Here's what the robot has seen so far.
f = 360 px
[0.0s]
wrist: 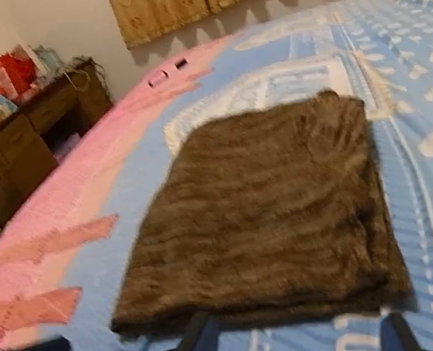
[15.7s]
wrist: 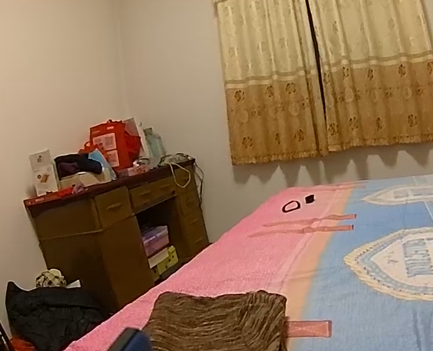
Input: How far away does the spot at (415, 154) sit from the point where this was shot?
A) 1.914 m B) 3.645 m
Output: A)
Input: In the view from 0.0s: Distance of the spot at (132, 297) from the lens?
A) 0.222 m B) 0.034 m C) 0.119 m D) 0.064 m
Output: A)
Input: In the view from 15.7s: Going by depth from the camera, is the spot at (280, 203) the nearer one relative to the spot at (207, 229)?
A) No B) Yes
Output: B)
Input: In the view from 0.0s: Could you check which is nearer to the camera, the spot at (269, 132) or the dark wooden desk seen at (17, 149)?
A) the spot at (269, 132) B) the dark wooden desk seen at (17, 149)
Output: A)
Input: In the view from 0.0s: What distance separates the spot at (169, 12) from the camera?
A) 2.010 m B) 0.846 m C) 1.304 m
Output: A)
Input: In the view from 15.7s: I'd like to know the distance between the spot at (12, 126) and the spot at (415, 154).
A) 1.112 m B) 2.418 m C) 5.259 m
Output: B)
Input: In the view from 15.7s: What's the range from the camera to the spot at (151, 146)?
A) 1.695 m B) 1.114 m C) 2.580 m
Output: C)
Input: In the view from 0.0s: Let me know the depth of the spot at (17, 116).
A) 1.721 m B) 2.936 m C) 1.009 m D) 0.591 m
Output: A)
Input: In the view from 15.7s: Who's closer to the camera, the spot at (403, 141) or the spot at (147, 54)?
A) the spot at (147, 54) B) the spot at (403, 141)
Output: B)
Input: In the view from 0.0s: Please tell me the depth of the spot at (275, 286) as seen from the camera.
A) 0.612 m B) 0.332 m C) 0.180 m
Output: C)
